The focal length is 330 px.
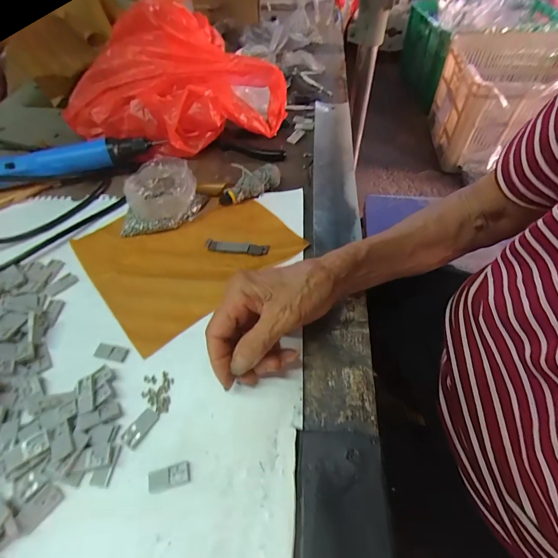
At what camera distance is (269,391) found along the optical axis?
26.6 centimetres

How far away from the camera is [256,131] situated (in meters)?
0.47

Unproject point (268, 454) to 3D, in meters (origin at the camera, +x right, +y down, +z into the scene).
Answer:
(-0.008, 0.127, 0.244)

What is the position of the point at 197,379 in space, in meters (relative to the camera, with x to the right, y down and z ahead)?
(-0.066, 0.082, 0.274)

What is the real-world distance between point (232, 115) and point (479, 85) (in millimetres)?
1138

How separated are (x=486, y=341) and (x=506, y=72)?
1.77 meters

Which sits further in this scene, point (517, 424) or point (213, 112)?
point (213, 112)

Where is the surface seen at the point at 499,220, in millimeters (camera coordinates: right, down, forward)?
(210, -56, 319)

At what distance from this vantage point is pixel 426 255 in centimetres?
32.4

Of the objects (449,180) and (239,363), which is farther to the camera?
(449,180)

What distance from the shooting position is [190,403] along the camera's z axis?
0.867ft

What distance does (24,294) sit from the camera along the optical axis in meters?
0.33

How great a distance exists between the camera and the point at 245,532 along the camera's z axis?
0.22 m

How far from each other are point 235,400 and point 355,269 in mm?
142

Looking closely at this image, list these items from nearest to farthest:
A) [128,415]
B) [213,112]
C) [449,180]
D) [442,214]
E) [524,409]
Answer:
[524,409] → [128,415] → [442,214] → [213,112] → [449,180]

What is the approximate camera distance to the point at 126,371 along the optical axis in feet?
0.94

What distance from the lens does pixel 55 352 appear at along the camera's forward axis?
298 millimetres

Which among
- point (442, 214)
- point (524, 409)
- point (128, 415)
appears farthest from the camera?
point (442, 214)

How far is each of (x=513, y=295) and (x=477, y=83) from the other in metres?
1.26

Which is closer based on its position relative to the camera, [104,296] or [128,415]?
[128,415]

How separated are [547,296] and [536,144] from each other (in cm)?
11.8

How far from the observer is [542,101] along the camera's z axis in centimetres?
118.2

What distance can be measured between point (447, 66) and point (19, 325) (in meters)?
1.76
